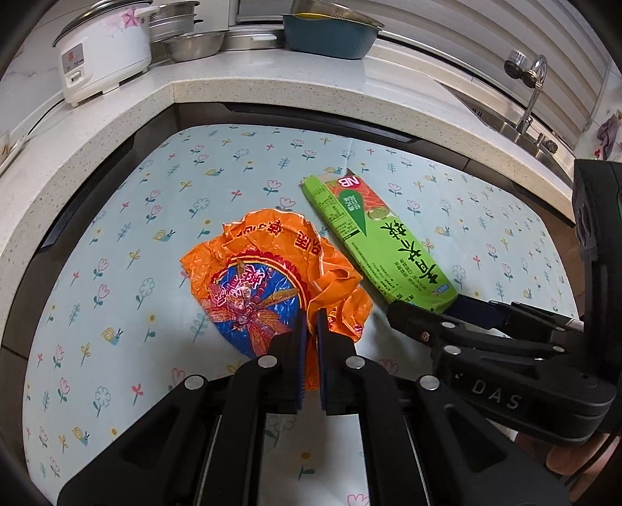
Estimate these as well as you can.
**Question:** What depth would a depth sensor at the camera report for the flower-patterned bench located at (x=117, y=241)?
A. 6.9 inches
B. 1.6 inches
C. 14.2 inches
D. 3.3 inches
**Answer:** A

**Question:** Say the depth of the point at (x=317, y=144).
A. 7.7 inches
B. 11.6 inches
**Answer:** B

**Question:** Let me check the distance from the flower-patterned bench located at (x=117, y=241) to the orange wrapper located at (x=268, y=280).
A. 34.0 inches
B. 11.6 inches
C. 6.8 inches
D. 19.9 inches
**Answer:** C

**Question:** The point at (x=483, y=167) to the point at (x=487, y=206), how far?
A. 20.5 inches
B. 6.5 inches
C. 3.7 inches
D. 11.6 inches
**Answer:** C

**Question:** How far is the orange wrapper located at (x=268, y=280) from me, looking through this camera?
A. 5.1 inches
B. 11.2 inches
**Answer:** A

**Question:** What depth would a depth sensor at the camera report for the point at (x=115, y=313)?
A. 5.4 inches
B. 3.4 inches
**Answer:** A

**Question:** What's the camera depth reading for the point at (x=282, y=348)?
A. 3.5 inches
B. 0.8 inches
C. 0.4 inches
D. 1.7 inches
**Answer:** A

